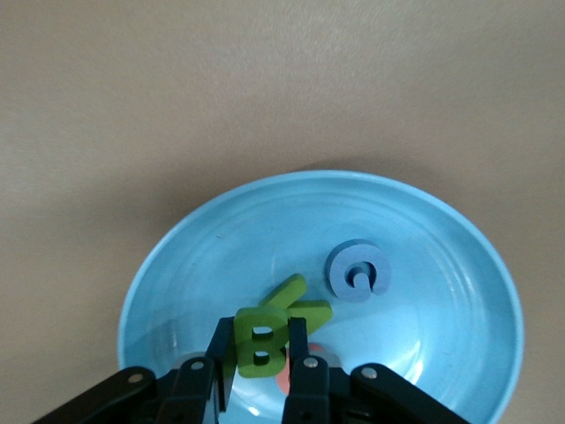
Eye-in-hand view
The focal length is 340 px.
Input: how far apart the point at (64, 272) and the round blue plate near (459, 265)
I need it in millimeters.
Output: That's roughly 202 mm.
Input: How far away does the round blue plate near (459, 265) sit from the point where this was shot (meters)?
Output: The round blue plate near (459, 265) sits about 0.164 m away.
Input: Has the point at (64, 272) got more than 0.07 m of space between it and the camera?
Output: Yes
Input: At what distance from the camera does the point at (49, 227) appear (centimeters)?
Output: Estimated at 17.3 cm.
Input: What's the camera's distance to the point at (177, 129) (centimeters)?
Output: 16.1 cm, roughly.
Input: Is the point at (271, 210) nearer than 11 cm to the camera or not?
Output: No
